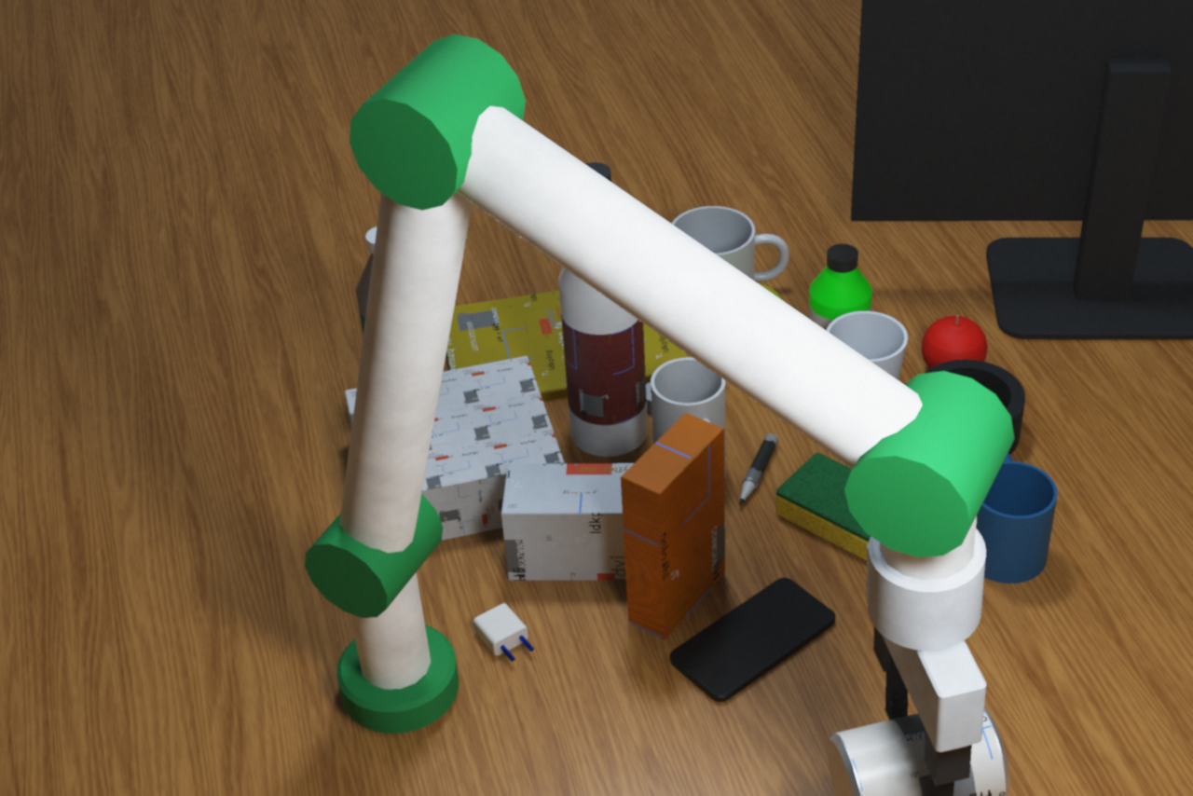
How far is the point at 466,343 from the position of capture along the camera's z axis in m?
1.849

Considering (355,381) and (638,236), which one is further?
(355,381)

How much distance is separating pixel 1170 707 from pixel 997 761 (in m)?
0.306

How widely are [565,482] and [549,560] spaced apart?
2.83 inches

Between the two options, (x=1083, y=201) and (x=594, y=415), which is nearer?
(x=594, y=415)

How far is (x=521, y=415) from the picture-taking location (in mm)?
1674

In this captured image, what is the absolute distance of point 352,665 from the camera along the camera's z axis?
149.0cm

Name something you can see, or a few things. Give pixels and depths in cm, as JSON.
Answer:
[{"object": "plug", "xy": [501, 630], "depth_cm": 153.4}, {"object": "mug", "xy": [1014, 534], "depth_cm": 153.2}]

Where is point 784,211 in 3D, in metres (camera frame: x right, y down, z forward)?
(0.213, -0.212, 2.024)

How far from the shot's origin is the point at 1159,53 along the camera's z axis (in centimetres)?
169.6

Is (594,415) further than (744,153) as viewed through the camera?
No

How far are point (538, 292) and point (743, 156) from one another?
0.346m

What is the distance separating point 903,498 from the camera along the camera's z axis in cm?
102.9

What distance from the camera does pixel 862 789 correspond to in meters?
1.211

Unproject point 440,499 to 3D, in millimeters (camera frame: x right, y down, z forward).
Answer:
(-141, 91, 1614)

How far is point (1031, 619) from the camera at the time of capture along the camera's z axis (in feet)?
5.047

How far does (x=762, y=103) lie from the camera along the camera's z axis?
2.202m

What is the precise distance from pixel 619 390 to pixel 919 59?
17.01 inches
